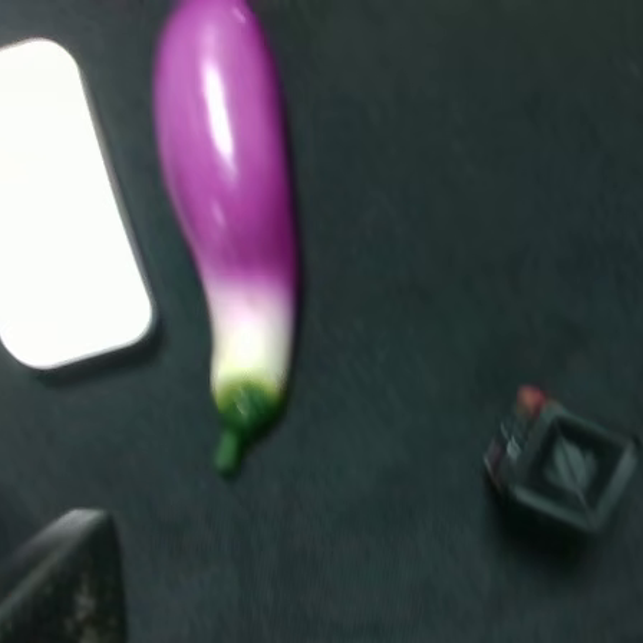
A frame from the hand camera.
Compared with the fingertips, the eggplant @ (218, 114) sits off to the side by 0.08 m left.
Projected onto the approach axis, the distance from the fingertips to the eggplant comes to 0.25 m.
